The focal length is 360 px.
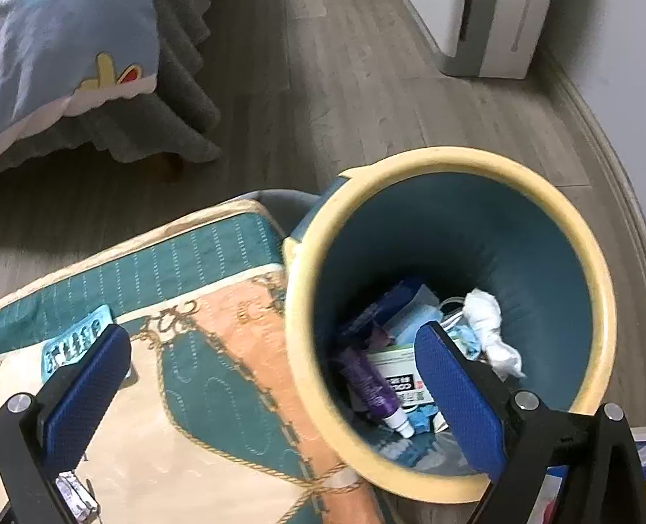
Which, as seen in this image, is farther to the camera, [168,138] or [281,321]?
[168,138]

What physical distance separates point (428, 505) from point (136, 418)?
0.393 m

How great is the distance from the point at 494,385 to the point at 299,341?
0.147 metres

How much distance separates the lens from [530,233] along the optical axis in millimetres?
284

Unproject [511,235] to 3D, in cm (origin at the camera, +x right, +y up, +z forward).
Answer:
(18.2, 2.1, 30.4)

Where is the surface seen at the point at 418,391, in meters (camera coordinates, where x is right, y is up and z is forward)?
(0.105, -0.138, 0.351)

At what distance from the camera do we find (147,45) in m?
0.272

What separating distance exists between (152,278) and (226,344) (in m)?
0.087

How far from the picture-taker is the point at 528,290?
12.59 inches

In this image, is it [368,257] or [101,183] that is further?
[101,183]

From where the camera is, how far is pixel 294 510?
0.199 m

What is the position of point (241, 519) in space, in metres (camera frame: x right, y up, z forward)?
(-0.049, -0.185, 0.198)

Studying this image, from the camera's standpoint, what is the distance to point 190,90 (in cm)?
44.8

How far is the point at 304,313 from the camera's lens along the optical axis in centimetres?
22.3

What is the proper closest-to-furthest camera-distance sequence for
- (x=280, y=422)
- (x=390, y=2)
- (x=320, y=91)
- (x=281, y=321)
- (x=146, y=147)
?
(x=280, y=422) < (x=281, y=321) < (x=146, y=147) < (x=320, y=91) < (x=390, y=2)

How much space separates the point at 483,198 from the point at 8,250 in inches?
34.15

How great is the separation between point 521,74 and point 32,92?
926 mm

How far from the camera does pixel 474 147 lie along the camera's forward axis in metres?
0.594

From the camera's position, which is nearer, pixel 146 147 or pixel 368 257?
pixel 368 257

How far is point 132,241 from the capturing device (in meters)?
0.280

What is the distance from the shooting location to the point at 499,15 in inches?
20.09

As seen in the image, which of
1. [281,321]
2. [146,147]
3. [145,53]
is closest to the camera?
[281,321]

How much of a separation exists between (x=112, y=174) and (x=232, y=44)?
1.488ft
